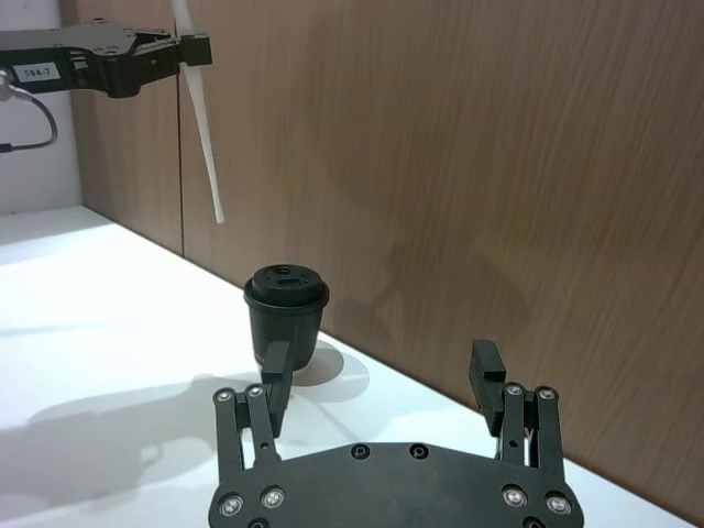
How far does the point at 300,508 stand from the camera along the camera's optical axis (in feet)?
0.34

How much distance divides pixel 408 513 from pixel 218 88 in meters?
0.58

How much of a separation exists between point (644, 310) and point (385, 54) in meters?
0.32

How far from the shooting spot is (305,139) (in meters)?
0.50

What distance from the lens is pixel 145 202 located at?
2.498 ft

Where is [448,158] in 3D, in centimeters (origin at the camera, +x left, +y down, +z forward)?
(-8.7, -9.8, 40.1)

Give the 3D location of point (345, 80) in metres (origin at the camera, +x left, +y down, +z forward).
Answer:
(0.008, -0.189, 0.444)

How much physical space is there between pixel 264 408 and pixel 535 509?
3.33 inches

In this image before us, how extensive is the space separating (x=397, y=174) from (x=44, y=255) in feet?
1.92

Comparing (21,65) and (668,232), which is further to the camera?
(668,232)

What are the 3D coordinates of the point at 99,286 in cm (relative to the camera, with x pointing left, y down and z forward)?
(36.0, 3.1, 60.7)

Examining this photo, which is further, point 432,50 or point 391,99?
point 391,99

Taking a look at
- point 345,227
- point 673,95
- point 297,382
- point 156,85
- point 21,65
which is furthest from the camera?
point 156,85

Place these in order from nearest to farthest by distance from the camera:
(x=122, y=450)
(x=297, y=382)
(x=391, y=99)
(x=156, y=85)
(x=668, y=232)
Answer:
(x=668, y=232) < (x=122, y=450) < (x=391, y=99) < (x=297, y=382) < (x=156, y=85)

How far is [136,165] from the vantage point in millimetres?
747

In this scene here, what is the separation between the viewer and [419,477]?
110 mm

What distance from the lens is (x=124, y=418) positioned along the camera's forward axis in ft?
1.27

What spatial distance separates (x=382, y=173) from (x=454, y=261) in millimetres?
117

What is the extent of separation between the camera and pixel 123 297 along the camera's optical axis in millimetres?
584

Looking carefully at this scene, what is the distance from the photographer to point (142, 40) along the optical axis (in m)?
0.28

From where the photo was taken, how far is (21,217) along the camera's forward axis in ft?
2.68

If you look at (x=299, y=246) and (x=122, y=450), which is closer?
(x=122, y=450)

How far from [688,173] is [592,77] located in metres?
0.10
